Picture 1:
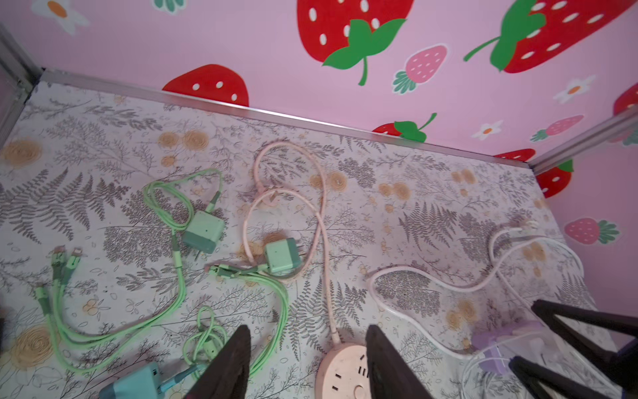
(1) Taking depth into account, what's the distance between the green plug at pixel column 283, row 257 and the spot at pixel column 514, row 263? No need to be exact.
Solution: About 50 cm
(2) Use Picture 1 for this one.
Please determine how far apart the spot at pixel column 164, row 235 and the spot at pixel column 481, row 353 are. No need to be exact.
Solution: About 52 cm
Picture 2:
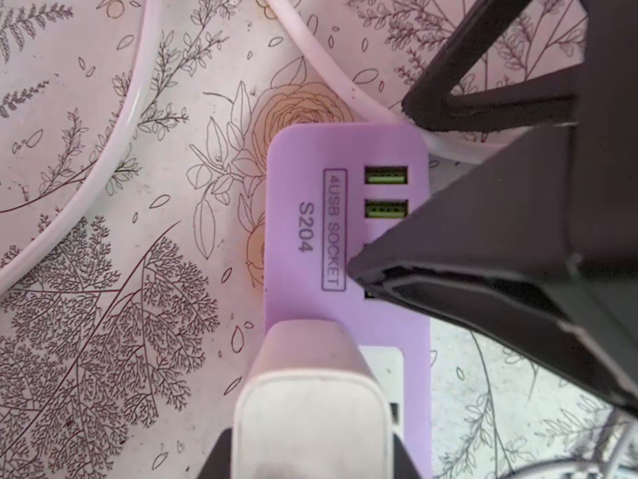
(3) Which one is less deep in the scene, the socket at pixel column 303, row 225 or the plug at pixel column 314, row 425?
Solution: The plug
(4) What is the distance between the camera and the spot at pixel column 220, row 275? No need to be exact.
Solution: About 17 cm
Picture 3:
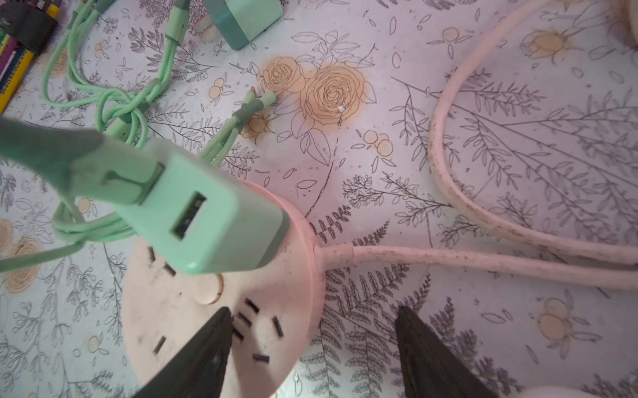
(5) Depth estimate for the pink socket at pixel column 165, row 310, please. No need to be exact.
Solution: About 10 cm
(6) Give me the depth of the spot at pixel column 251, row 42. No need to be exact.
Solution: About 17 cm
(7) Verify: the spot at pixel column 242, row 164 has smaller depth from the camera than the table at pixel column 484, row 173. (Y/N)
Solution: N
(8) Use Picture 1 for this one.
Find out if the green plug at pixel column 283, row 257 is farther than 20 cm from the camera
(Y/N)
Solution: Y
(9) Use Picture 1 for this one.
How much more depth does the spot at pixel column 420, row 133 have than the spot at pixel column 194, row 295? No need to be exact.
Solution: About 23 cm
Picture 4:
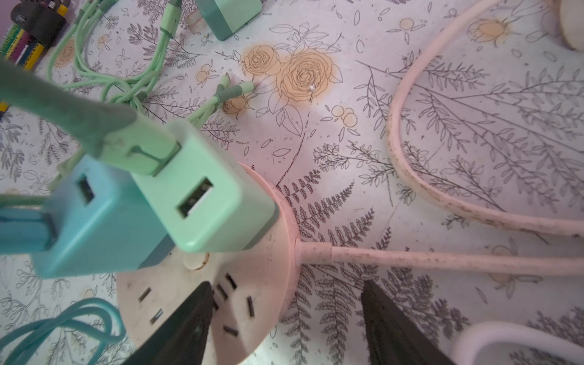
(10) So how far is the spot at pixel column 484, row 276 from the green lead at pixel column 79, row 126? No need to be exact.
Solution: About 17 cm
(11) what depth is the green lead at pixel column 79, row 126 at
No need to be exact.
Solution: About 5 cm
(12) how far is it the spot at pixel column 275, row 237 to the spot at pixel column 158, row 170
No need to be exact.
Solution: About 5 cm
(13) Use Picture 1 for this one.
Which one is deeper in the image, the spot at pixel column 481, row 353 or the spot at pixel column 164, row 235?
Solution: The spot at pixel column 481, row 353
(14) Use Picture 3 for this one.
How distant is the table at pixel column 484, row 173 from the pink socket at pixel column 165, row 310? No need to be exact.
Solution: About 17 cm
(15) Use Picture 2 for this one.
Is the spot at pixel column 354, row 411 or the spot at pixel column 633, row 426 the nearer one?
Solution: The spot at pixel column 354, row 411
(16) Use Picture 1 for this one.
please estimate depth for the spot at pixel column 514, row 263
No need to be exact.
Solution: About 48 cm
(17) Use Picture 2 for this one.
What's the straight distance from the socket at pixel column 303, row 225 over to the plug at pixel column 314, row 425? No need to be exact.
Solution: About 7 cm
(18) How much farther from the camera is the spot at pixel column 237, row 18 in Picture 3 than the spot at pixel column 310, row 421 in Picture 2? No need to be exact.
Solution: 7 cm
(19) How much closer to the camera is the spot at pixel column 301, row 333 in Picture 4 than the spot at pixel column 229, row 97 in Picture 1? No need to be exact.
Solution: 31 cm
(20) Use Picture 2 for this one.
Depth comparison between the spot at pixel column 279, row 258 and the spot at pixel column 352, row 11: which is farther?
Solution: The spot at pixel column 352, row 11
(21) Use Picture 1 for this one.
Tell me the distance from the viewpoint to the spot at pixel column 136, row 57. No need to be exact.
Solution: About 35 cm
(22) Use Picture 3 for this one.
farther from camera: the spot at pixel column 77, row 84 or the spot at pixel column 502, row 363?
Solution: The spot at pixel column 77, row 84
